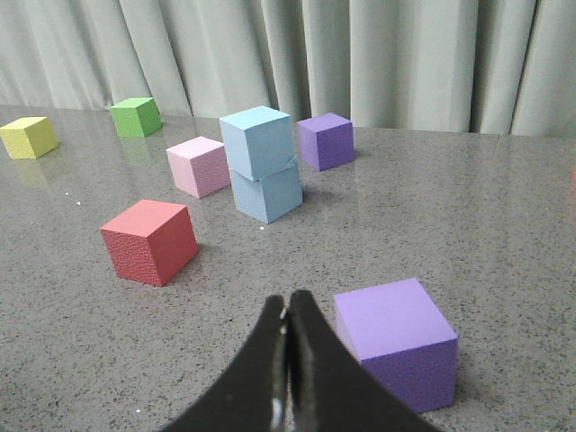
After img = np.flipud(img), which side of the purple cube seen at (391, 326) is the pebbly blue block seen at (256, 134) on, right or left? left
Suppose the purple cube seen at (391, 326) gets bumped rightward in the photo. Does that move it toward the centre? no
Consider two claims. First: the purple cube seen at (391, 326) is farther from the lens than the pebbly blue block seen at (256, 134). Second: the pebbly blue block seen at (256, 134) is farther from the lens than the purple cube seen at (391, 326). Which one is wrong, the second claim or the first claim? the first claim
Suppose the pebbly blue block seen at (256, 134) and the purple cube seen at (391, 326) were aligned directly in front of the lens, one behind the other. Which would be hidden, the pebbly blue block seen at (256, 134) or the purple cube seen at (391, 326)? the pebbly blue block
